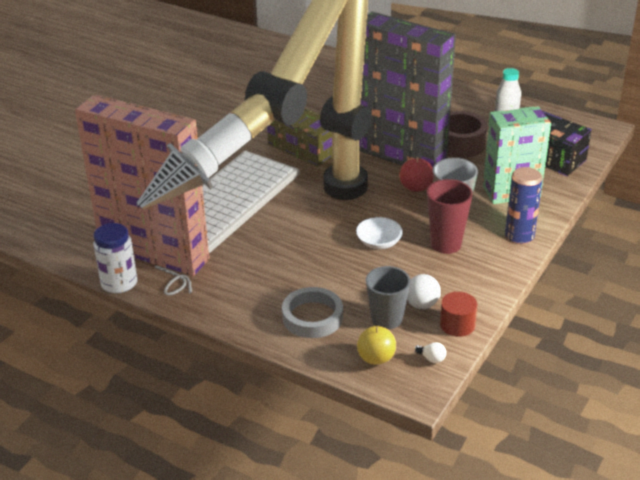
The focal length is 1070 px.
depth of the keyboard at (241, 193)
2.00 metres
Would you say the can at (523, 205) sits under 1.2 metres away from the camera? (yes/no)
no
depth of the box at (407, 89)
1.98 metres
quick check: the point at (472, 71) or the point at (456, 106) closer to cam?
the point at (456, 106)
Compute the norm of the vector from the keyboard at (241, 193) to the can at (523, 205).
0.53 metres
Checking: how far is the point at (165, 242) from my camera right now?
1.81 metres
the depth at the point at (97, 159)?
1.77 metres
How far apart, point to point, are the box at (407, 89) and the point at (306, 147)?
0.24 metres
